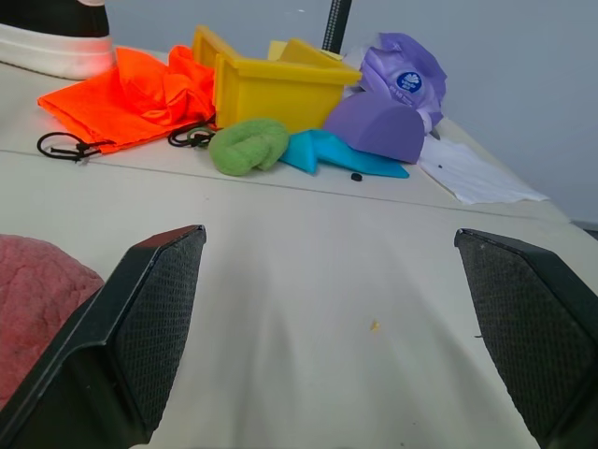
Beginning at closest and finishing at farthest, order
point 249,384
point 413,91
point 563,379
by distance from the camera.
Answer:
1. point 563,379
2. point 249,384
3. point 413,91

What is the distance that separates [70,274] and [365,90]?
38.2 cm

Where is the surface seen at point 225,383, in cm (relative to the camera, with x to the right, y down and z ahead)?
(-2.8, 6.5, 15.0)

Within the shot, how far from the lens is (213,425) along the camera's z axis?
13.5 centimetres

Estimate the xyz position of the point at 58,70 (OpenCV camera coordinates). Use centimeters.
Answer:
(-25.0, -16.2, 38.5)

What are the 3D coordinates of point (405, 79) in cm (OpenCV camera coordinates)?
(13.4, -17.3, 44.2)

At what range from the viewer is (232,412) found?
0.140 meters

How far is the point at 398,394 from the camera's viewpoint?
0.522 feet

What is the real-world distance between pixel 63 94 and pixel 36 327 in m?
0.278

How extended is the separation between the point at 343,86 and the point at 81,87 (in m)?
0.242

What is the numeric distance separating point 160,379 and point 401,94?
0.444m

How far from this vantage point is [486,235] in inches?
3.59

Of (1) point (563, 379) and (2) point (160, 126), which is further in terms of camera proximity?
(2) point (160, 126)

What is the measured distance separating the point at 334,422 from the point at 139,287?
0.112 metres

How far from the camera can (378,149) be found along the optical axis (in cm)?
36.6

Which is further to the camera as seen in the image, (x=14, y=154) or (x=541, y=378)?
(x=14, y=154)

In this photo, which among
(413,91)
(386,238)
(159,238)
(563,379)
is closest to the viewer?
(563,379)

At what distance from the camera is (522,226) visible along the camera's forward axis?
327mm

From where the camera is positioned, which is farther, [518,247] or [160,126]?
[160,126]

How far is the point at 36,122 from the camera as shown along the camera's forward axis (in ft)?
0.994

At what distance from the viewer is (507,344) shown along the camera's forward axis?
0.078 metres

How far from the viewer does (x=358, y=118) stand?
350 millimetres

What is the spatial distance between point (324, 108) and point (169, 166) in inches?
6.22
